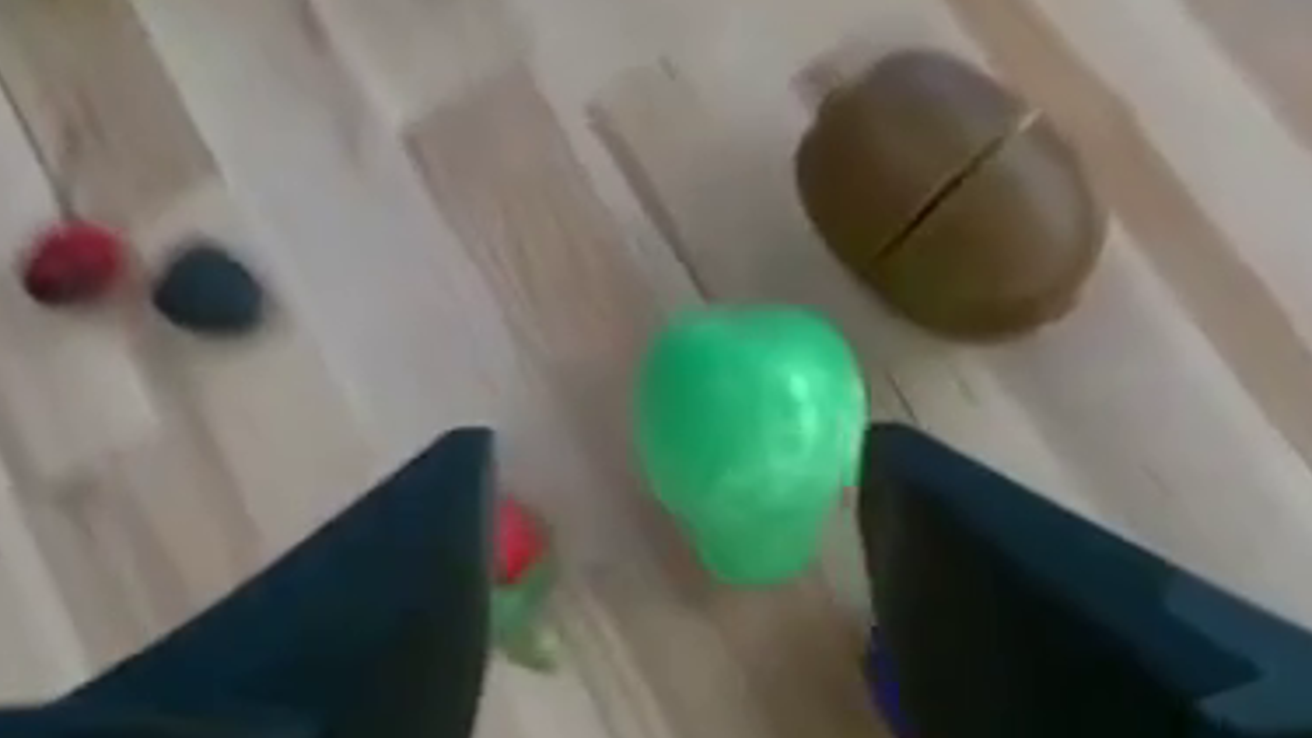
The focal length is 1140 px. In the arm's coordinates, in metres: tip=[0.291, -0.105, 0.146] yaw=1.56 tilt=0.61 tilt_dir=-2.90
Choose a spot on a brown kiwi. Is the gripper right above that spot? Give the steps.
Brown kiwi: at (956, 211)
Going straight down, the gripper lands at: (743, 514)
Gap right in the image ~ 0.044 m
Gap up in the image ~ 0.058 m
Image right, in the arm's axes = (cos(yaw), sin(yaw)) = (cos(1.56), sin(1.56)) = (0.011, 1.000)
Image up, in the arm's axes = (-sin(yaw), cos(yaw)) = (-1.000, 0.011)
Move = gap right * image right + gap up * image up = 0.044 * (0.011, 1.000) + 0.058 * (-1.000, 0.011) = (-0.058, 0.045) m
New position = tip + move = (0.291, -0.105) + (-0.058, 0.045) = (0.233, -0.060) m
Distance to move = sqrt((-0.058)**2 + 0.045**2) = 0.073 m
Lined up (within 0.02 m)? 0.073 >= 0.02, so no
